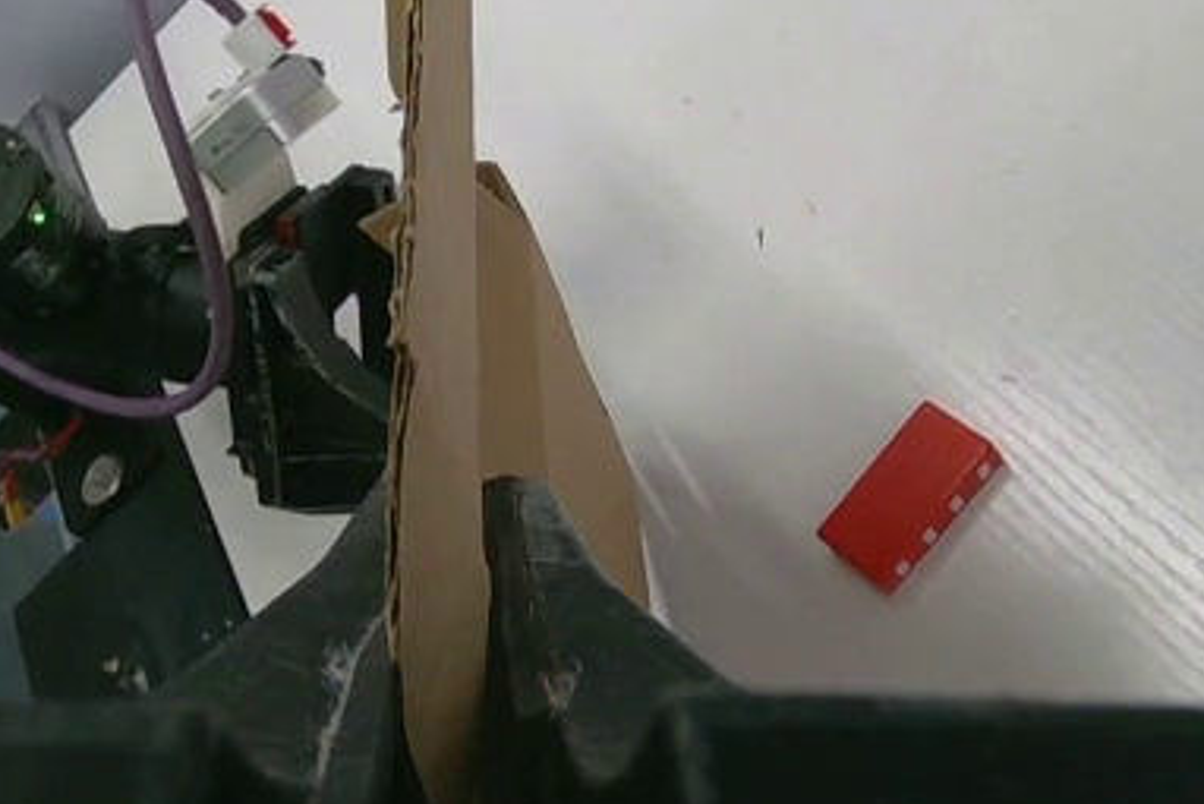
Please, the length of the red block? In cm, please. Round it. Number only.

6

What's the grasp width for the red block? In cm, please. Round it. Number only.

3

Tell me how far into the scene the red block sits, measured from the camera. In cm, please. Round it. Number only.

40

